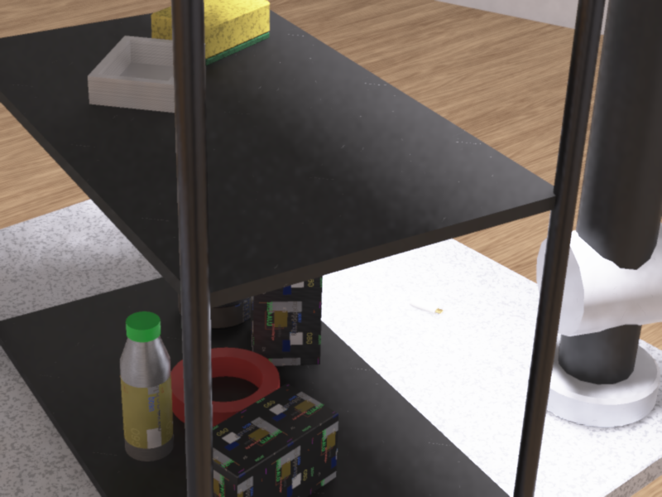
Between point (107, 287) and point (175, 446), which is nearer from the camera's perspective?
point (175, 446)

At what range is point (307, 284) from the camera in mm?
1268

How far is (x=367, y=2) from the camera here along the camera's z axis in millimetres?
4377

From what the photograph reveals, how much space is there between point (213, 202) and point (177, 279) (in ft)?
0.364

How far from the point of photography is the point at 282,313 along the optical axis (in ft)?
4.208

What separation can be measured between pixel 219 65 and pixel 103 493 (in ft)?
1.332

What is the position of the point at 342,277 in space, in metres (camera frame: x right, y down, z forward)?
(0.013, 0.035, 1.495)

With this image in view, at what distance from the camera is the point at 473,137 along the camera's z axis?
3.488 ft

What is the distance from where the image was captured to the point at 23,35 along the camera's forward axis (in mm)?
1238

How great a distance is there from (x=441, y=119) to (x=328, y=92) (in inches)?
4.35

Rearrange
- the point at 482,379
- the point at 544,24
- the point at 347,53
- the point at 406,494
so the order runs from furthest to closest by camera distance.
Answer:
1. the point at 544,24
2. the point at 347,53
3. the point at 482,379
4. the point at 406,494

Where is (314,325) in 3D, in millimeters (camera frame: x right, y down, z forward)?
(-17, 78, 1293)

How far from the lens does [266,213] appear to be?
0.937m

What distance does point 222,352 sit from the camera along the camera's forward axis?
4.235ft

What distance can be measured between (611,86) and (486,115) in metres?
2.469

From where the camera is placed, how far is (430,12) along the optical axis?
430.9cm

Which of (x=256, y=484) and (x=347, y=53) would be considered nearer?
(x=256, y=484)
